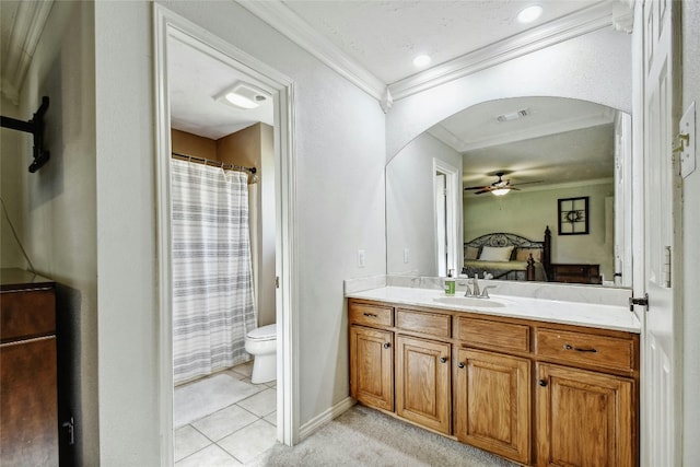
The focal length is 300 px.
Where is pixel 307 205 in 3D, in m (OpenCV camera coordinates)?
(-0.28, -0.19, 1.99)

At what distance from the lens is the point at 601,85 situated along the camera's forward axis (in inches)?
71.5

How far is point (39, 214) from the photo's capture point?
1.81 m

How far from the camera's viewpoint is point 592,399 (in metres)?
1.40

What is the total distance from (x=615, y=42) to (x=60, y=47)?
2.96m

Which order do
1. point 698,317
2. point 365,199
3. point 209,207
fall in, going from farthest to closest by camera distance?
point 209,207, point 365,199, point 698,317

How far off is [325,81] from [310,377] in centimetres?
203

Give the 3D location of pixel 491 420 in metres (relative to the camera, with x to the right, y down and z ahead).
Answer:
(0.78, 1.03, 1.66)

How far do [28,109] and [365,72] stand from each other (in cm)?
237

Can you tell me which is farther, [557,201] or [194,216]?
[194,216]

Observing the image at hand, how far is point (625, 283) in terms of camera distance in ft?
5.69

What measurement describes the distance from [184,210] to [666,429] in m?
3.27

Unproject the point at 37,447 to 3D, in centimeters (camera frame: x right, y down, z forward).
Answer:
(-117, 81, 114)

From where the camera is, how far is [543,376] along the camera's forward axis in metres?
1.52

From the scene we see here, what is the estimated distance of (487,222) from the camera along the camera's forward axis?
2.30 meters

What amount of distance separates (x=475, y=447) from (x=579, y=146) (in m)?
1.99

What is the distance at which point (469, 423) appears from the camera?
1738 mm

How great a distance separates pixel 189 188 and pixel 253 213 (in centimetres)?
71

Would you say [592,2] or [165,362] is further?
[592,2]

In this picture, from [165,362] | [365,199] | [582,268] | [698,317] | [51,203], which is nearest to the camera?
[698,317]

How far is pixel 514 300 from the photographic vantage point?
6.56 ft

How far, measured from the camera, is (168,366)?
1280 millimetres
